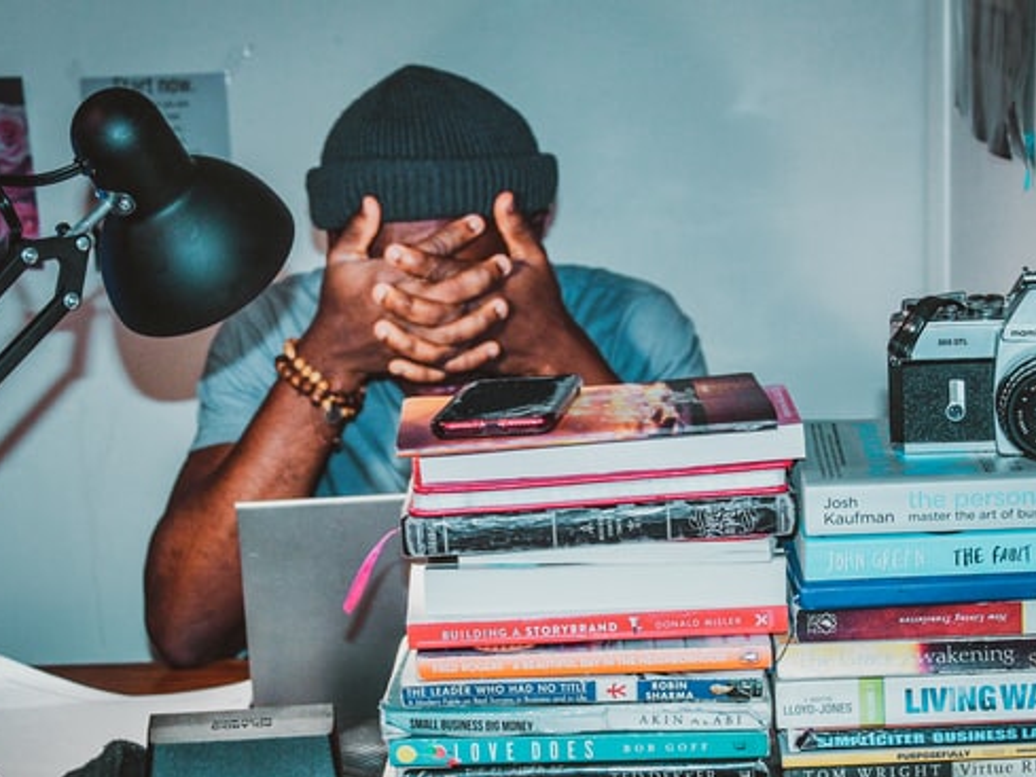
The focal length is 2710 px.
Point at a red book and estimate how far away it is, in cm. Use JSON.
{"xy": [617, 432], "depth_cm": 145.0}
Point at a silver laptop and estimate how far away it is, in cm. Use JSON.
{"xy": [314, 600], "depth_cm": 183.7}
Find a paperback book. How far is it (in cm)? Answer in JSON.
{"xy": [988, 488], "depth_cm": 144.6}
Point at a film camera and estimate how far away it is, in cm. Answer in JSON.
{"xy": [1026, 371], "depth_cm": 146.6}
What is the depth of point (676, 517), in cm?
145.3
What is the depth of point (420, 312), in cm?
232.2
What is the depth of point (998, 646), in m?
1.461
